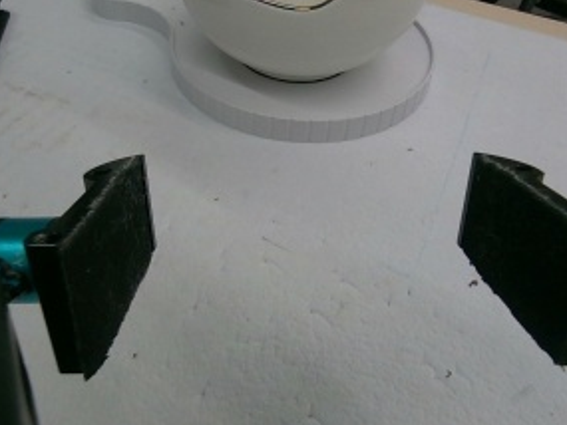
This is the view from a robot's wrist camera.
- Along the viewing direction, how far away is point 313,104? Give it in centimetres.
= 23.2
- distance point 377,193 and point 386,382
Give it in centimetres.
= 9.0
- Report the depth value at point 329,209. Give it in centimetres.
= 20.4
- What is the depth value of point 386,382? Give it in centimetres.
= 15.5
